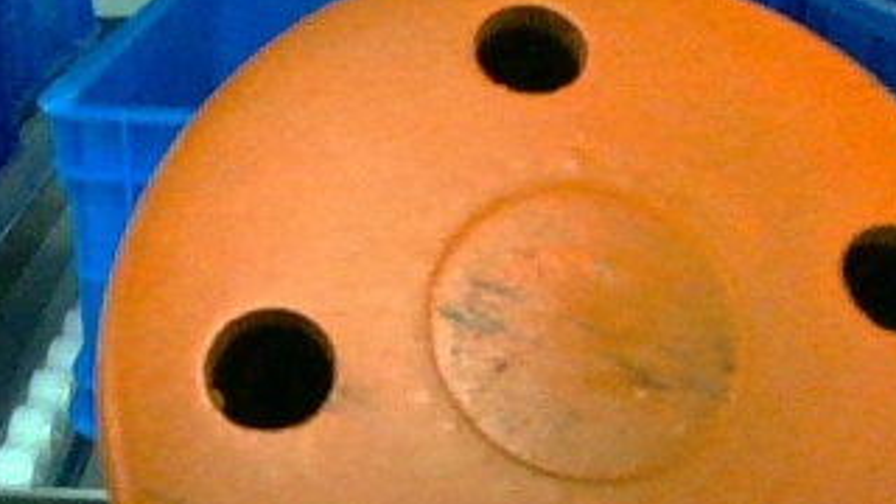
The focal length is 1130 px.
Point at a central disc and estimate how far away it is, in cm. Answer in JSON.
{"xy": [578, 309], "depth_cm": 7.8}
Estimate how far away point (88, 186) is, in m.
0.487
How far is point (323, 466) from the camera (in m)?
0.077
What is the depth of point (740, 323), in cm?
7.8
